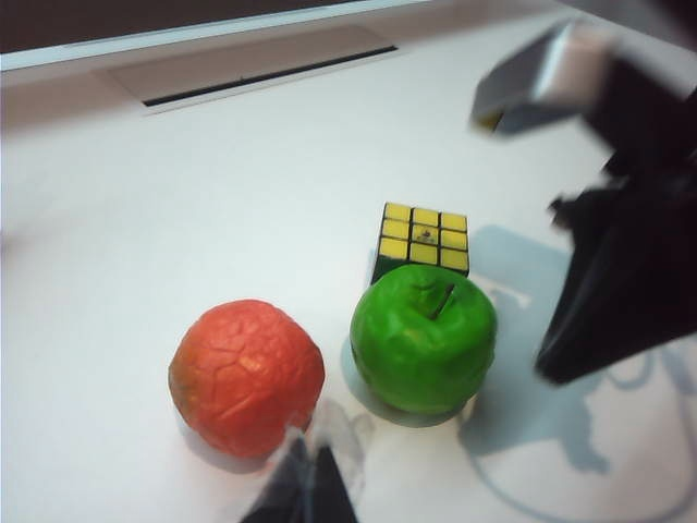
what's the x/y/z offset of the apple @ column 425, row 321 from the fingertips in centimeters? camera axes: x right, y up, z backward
(4.3, 0.8, -15.6)
